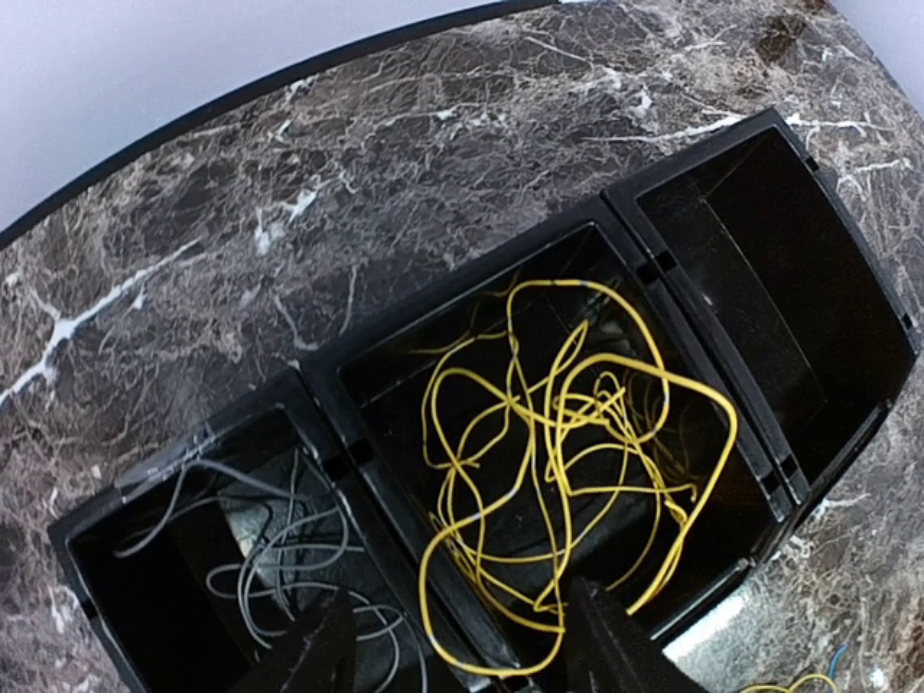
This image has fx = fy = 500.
Question: quick one: does the marble at [299, 212] move right or left to get to the black three-compartment tray at [729, 241]?
Answer: Right.

Question: Is advancing the gripper 0.31 m enough to take its fingertips past the black three-compartment tray at [729, 241]? Write 1 for yes and 0 for no.
Answer: 1

Question: Which vertical direction in the frame moves the gripper away from the black three-compartment tray at [729, 241]?
Answer: Down.

Question: Can you tell me whether the gripper should move up or down in the image to get away from the marble at [299, 212]?
Answer: Down.

